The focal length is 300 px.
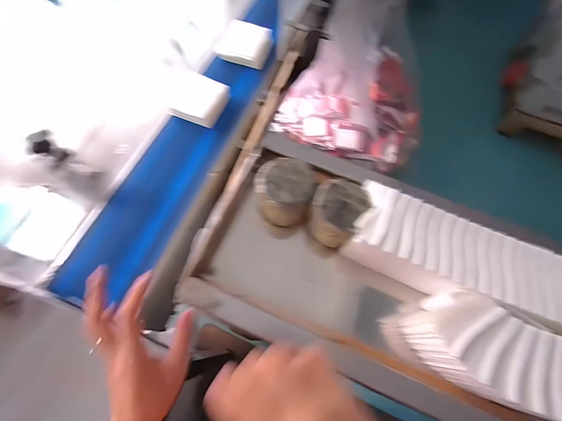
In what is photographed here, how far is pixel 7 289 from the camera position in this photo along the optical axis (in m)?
0.484

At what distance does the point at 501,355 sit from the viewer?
36.1 centimetres

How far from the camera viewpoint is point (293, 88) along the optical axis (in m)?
1.493

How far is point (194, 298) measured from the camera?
42.2 cm

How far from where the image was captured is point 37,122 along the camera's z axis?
2.660ft

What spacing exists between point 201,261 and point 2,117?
2.380 ft

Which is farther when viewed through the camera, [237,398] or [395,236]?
[395,236]

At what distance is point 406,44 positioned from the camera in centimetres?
164.5

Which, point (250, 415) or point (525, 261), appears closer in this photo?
point (250, 415)

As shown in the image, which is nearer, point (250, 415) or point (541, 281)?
point (250, 415)

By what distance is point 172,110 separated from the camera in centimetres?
62.6

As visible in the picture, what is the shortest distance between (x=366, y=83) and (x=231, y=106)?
979 mm

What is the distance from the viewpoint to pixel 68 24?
103.3cm

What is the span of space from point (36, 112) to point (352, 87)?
1.210 meters

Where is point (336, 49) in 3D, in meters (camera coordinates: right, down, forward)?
(0.257, -0.747, 1.411)

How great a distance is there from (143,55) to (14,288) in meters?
1.027

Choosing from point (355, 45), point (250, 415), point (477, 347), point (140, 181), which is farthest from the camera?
point (355, 45)

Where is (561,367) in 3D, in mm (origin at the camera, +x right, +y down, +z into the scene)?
(330, 185, 358)

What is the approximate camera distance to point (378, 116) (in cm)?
150.6

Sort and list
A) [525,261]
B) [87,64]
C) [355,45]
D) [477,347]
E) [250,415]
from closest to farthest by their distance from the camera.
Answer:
[250,415], [477,347], [525,261], [87,64], [355,45]

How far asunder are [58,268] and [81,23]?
3.221ft

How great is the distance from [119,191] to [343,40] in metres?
1.253

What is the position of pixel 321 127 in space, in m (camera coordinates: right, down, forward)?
(0.188, -0.388, 1.424)
